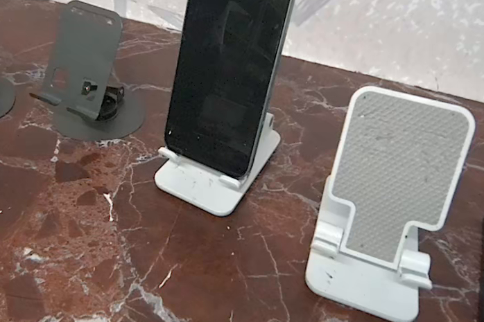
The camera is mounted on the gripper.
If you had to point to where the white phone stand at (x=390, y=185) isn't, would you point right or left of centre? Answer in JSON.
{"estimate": "left"}
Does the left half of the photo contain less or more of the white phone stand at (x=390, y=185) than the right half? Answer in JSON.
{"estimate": "less"}
